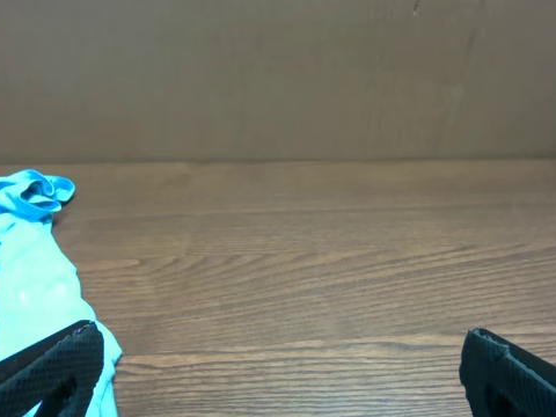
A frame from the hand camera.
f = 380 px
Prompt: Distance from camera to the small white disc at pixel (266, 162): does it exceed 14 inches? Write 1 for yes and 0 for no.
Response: Not found.

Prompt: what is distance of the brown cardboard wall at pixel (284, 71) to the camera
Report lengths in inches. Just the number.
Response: 21.6

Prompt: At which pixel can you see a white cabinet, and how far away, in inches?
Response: No white cabinet visible.

